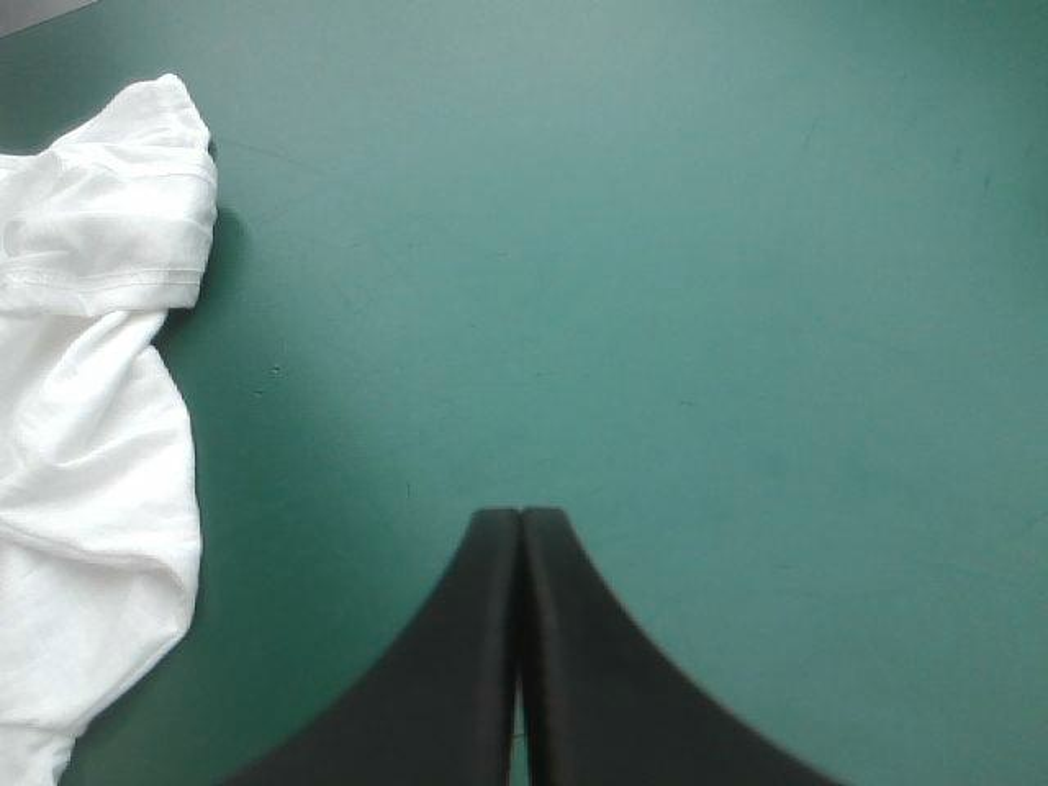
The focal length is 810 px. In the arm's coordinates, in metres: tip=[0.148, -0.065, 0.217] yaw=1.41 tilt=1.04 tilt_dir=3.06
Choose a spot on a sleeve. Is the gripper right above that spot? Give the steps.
Sleeve: pixel (107, 228)
Where the gripper would land: (598, 778)
Offset right in the picture ≈ -0.195 m
Offset up in the picture ≈ 0.222 m
Picture right, in the arm's axes = (cos(yaw), sin(yaw)) = (cos(1.41), sin(1.41)) = (0.160, 0.987)
Picture up, in the arm's axes = (-sin(yaw), cos(yaw)) = (-0.987, 0.160)
Move = offset right * picture right + offset up * picture up = -0.195 * (0.160, 0.987) + 0.222 * (-0.987, 0.160) = (-0.250, -0.157) m
New position = tip + move = (0.148, -0.065) + (-0.250, -0.157) = (-0.102, -0.222) m
Length of the move = sqrt((-0.250)^2 + (-0.157)^2) = 0.295 m
Lined up (within 0.02 m)? 0.295 >= 0.02, so no
